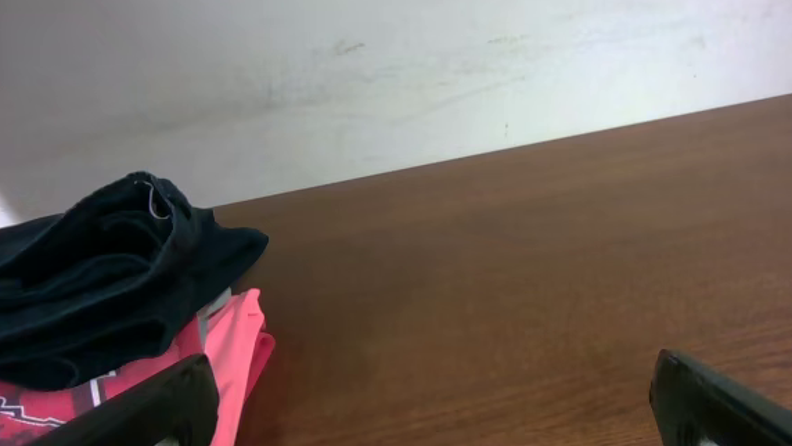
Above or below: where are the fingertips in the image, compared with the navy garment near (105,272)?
below
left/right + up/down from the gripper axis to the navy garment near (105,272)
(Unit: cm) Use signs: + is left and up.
(16.3, -4.9)
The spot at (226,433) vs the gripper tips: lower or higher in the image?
lower
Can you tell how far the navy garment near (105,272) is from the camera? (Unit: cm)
22.0
